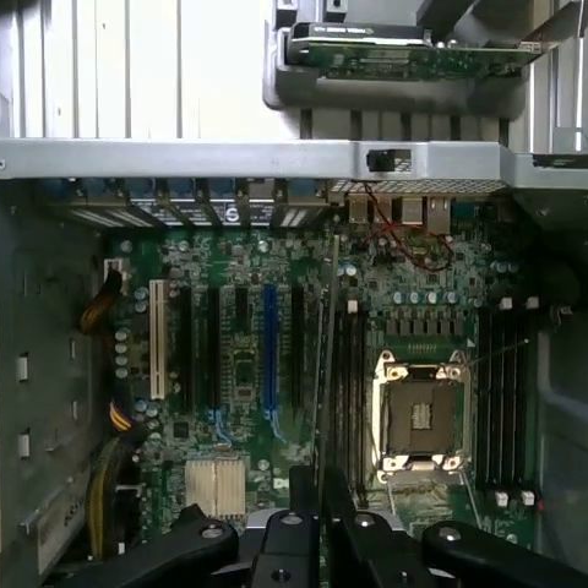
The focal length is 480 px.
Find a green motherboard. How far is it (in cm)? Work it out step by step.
Pixel: (223, 325)
Opposite edges: (130, 393), (478, 377)
Apparent size = √((478 − 130)² + (393 − 377)²) = 348 px
True size ≈ 26.5 cm
Distance = focal length × true size / apparent size = 480 × 26.5 / 348 = 36.6 cm
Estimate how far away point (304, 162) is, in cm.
20.9
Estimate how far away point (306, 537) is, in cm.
10.0
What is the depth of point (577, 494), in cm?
32.9
